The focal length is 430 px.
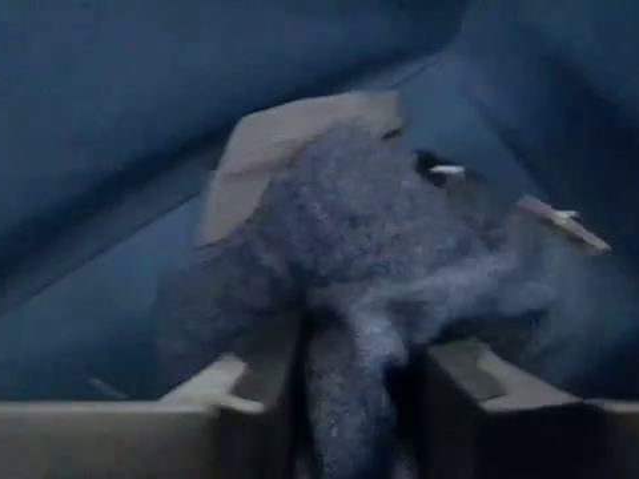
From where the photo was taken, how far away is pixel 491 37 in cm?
24.2

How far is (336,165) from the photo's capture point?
0.107 m

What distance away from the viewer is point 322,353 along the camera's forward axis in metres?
0.082

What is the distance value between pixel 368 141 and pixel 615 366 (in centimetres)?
20.9

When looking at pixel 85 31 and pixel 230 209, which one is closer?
pixel 85 31

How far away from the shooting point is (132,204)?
0.723 ft

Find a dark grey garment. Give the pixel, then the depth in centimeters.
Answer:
(373, 285), 8.9 centimeters

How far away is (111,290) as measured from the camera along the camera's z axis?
22.1cm

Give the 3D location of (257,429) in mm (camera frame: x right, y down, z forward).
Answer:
(-8, 23, 53)

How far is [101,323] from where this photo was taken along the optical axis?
216mm

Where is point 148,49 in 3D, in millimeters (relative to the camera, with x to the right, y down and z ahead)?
(-64, -71, 159)

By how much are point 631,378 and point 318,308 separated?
0.698ft

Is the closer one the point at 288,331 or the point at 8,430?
the point at 8,430

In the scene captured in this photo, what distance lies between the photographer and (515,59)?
0.235m

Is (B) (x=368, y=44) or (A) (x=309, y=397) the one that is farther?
(B) (x=368, y=44)

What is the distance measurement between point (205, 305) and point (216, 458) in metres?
0.076

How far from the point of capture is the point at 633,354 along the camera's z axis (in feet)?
0.753

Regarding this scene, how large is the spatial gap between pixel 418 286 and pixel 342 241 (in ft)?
0.064
